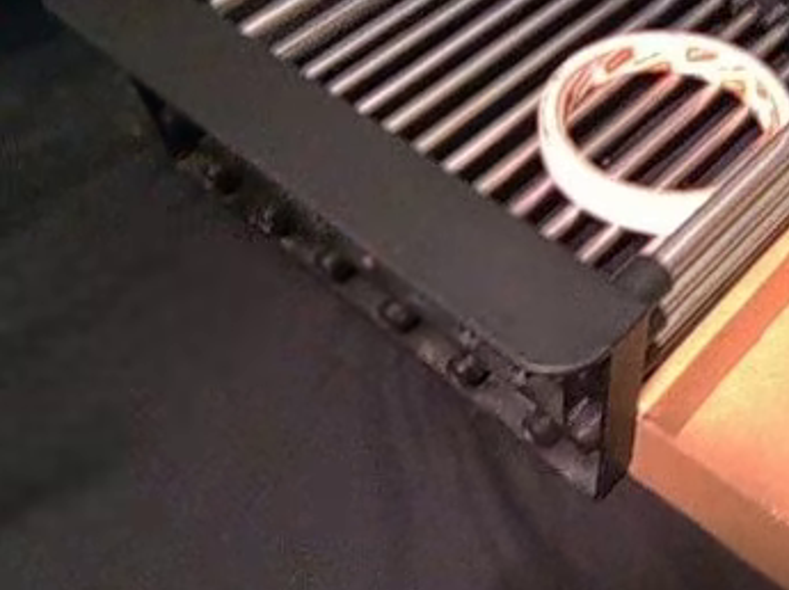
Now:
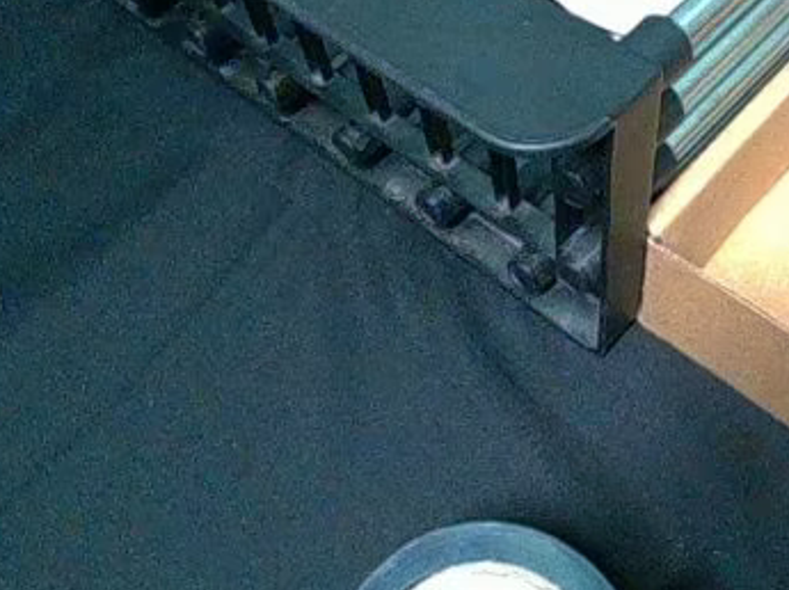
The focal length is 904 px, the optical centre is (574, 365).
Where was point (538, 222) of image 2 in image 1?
[548, 390]
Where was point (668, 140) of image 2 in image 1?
[656, 339]
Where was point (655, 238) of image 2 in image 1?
[643, 415]
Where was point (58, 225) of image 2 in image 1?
[146, 377]
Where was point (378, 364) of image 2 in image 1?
[413, 505]
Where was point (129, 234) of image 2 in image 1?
[206, 386]
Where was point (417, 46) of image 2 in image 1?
[464, 288]
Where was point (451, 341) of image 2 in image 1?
[474, 487]
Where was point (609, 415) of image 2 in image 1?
[604, 552]
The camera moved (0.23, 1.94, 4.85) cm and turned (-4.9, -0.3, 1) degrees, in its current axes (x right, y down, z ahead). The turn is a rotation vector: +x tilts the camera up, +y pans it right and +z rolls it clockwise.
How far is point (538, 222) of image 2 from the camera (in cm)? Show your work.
Same point in image 1: (548, 390)
Lens distortion: small
Corrected for the turn = (548, 390) rotated by (4.9, 0.3, -1) degrees = (552, 313)
Disparity in y = 313 − 222 = 91 px
Pixels from centre = 313 − 365 = -52 px
Depth = (focal length × move down − pixels from centre × move ahead) ÷ disparity = (904 × 1.94 − (-52) × 4.85) ÷ 91 = (1753.76 − (-252.2)) ÷ 91 = 2005.96 ÷ 91 = 22.0 cm
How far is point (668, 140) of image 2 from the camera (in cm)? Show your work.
Same point in image 1: (656, 339)
Lens distortion: small
Corrected for the turn = (656, 339) rotated by (4.9, 0.3, -1) degrees = (660, 260)
Disparity in y = 260 − 140 = 120 px
Pixels from centre = 260 − 365 = -105 px
Depth = (focal length × move down − pixels from centre × move ahead) ÷ disparity = (904 × 1.94 − (-105) × 4.85) ÷ 120 = (1753.76 − (-509.25)) ÷ 120 = 2263.01 ÷ 120 = 18.9 cm
